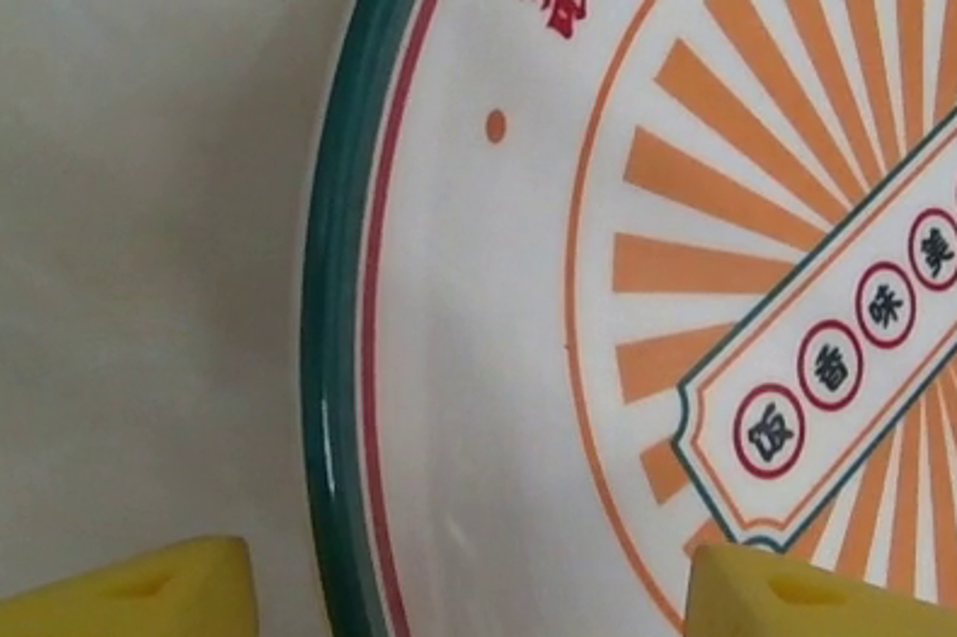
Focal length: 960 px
Distance from the claw tips to the round plate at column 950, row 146 is estimated at twelve centimetres.
